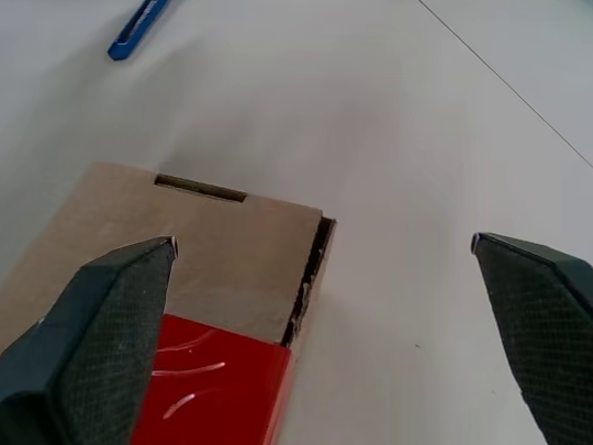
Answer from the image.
**I'd like the distance from the camera to pixel 113,421. In cm, please.**
7.0 cm

**In this picture, how far from the camera is pixel 81,199 (cm)?**
14.4 cm

**Checking: how far is pixel 157,146 from my camera right now (cm)?**
24.2 cm

**is pixel 125,335 further away than 4 cm from cam
Write 1 for yes and 0 for no.**
1

**In three-dimensional space, how far apart are pixel 81,199 and pixel 157,146 (cm)?**
10.4 cm

**How far is pixel 199,6 from where the picture was taken (cm)?**
31.4 cm

